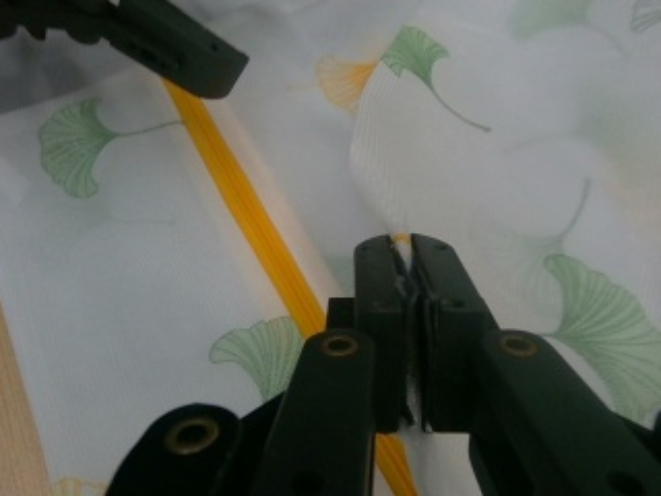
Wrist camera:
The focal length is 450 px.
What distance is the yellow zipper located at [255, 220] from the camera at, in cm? 17.7 cm
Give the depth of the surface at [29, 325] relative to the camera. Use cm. 17.0 cm
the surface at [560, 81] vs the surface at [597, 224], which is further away The surface at [560, 81]
